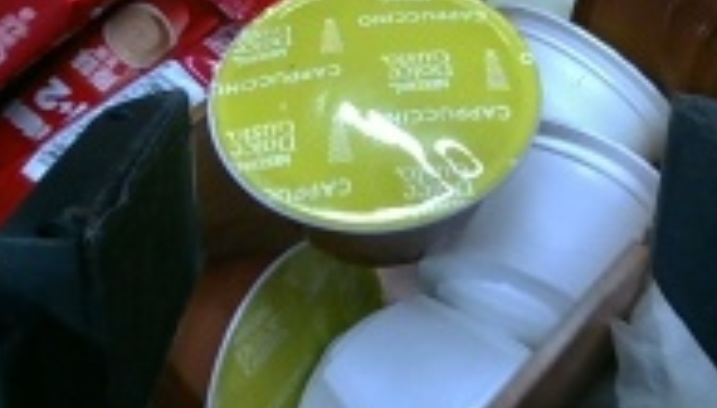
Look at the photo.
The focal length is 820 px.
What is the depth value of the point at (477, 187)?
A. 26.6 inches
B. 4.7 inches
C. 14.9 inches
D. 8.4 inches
B
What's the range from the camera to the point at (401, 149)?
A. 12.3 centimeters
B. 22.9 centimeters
A
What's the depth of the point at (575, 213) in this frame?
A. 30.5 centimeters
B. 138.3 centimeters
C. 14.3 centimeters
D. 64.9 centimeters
C
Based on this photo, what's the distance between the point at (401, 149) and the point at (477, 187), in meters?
0.013 meters
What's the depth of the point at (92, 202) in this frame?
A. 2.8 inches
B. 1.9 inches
A
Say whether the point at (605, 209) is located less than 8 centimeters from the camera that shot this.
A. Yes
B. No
B
